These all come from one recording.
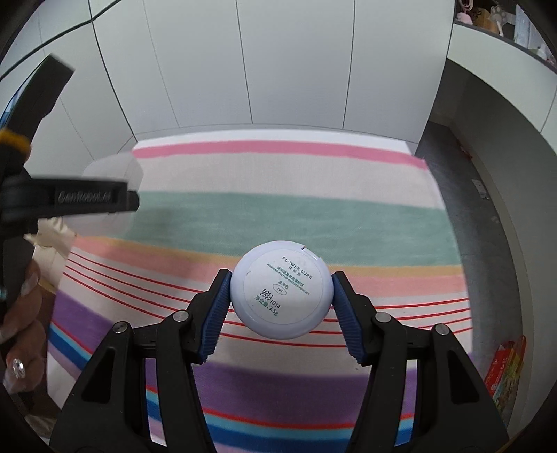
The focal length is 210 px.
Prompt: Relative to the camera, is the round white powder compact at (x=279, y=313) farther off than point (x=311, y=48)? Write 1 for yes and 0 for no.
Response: 0

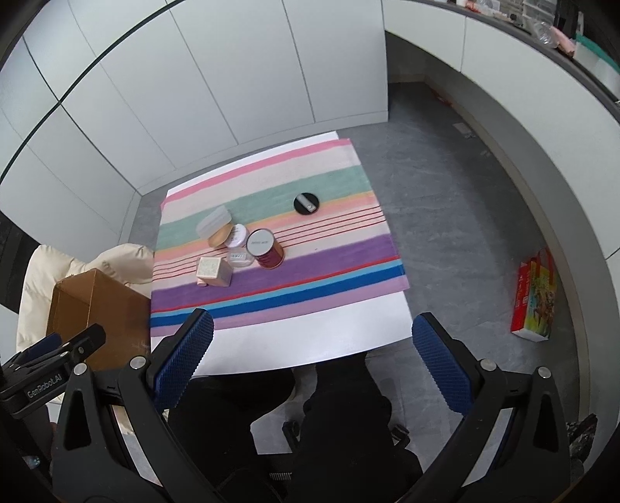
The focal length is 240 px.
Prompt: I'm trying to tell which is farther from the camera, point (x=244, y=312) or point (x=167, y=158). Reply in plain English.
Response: Point (x=167, y=158) sits farther back.

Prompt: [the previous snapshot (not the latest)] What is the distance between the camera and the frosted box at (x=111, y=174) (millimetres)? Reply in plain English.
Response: That's 150 millimetres.

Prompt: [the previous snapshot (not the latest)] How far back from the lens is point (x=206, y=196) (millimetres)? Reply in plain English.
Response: Depth: 263 millimetres.

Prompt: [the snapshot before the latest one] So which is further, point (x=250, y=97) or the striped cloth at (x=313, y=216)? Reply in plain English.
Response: My answer is point (x=250, y=97).

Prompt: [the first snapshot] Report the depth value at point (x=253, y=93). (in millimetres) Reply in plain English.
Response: 886 millimetres, roughly.

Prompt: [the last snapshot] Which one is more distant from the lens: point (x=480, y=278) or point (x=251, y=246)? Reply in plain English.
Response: Point (x=480, y=278), I'd say.

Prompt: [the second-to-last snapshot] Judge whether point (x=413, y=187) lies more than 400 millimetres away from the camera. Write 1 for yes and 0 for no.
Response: 0

